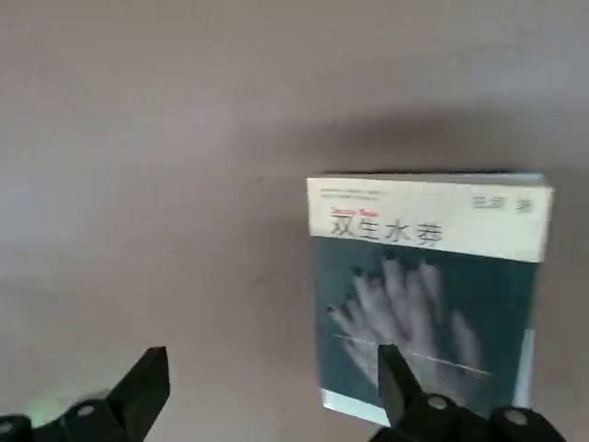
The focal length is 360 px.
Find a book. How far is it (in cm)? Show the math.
Position in the image: (428, 258)
Edge pixels: (316, 300), (532, 297)
Size in the image = sqrt((532 - 316)^2 + (300 - 297)^2) = 216 px
Actual size ≈ 16.6 cm
Distance from the camera = focal length * actual size / size in the image = 360 * 16.6 / 216 = 27.7 cm
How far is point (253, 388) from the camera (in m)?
0.47
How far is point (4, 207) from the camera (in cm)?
61.4
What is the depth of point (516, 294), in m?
0.24
